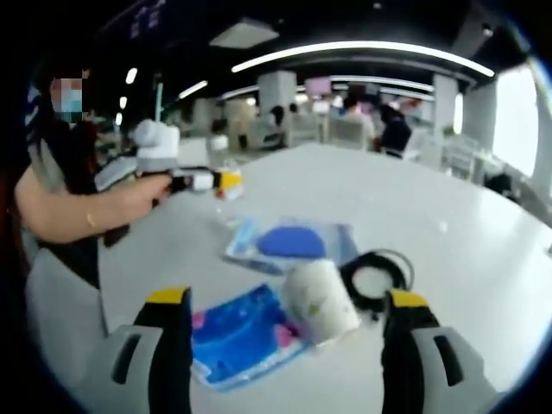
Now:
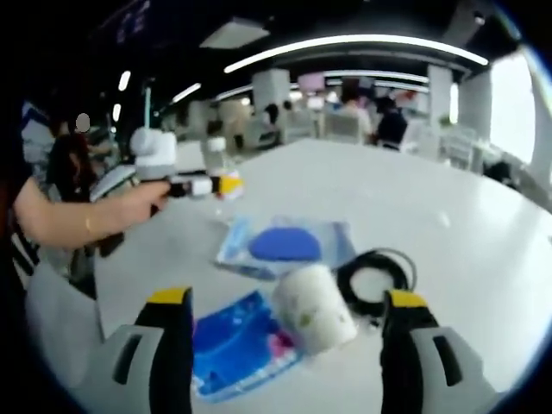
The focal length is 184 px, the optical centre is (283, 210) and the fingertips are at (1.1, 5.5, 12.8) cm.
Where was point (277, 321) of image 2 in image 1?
[284, 312]
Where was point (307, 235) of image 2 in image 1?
[313, 234]
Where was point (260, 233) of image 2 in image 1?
[268, 231]
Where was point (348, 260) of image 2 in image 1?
[350, 259]
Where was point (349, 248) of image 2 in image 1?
[352, 248]
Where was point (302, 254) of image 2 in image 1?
[308, 251]
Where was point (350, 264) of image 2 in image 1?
[351, 263]
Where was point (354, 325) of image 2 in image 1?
[357, 317]
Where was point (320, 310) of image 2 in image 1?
[327, 300]
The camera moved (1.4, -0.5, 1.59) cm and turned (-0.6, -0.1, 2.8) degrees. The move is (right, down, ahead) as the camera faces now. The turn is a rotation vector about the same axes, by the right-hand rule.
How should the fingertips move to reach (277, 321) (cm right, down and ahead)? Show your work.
Match in image 1: (284, 312)
Lens distortion: too large to triangulate
Depth by eye ~ 16.9 cm
Right of the camera ~ -0.7 cm
Down from the camera ~ 11.8 cm
Offset = (right, down, depth) - fingertips = (-0.7, 11.8, 16.9) - (1.1, 5.5, 12.8) = (-1.8, 6.3, 4.1) cm
Between the fingers? no
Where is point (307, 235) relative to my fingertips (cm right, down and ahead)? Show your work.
Match in image 1: (313, 234)
Lens distortion: small
Corrected for the turn = (313, 234) rotated by (0.6, 0.1, -2.8) degrees = (314, 231)
Parallax in x = 314 - 307 = 7 px, too small to triangulate
Depth by eye ~ 30.4 cm
Right of the camera = (x - centre x) * depth / focal length = (307 - 283) * 30.4 / 184 = 4.0 cm
Down from the camera = (y - centre y) * depth / focal length = (235 - 210) * 30.4 / 184 = 4.1 cm
Offset = (right, down, depth) - fingertips = (4.0, 4.1, 30.4) - (1.1, 5.5, 12.8) = (2.9, -1.4, 17.6) cm
Between the fingers? no
